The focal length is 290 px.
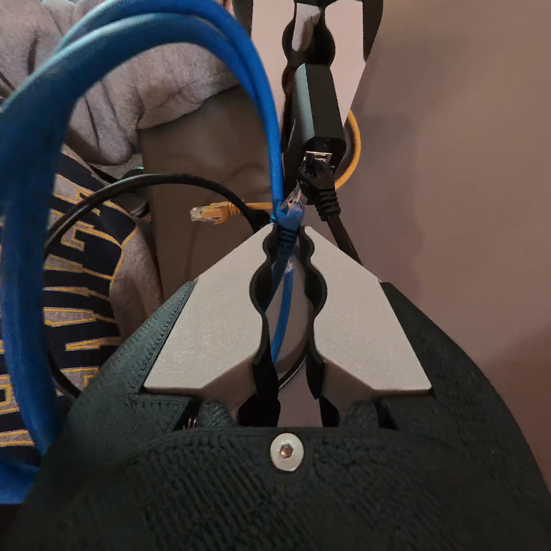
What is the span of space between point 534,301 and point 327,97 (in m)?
0.178

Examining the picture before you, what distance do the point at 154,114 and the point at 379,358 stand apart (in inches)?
13.96

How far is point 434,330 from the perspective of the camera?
0.254ft

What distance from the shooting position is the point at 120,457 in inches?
2.26

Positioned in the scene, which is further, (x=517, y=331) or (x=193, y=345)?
(x=517, y=331)

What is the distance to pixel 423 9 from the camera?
23.5cm

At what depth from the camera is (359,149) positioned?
0.739ft

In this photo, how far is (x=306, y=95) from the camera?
13.2cm

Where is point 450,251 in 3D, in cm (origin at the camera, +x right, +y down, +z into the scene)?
(12.5, -1.7, 19.7)

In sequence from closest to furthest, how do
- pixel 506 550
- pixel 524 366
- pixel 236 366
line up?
pixel 506 550
pixel 236 366
pixel 524 366

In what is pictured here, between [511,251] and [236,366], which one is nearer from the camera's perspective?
[236,366]

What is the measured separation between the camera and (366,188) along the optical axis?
228 mm

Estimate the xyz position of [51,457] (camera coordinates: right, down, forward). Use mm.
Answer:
(-41, 33, 58)

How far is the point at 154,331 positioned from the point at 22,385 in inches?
1.19

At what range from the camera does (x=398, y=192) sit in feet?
0.713

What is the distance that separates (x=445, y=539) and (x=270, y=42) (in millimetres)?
207

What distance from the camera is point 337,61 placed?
0.524 feet

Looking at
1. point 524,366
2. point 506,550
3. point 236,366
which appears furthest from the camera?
point 524,366

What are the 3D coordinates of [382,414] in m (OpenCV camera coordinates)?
(0.023, 0.029, 0.063)

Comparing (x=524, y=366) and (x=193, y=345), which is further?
(x=524, y=366)

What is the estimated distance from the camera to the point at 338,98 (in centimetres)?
16.0

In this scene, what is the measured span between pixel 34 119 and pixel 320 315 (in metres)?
0.077

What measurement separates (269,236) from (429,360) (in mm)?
75
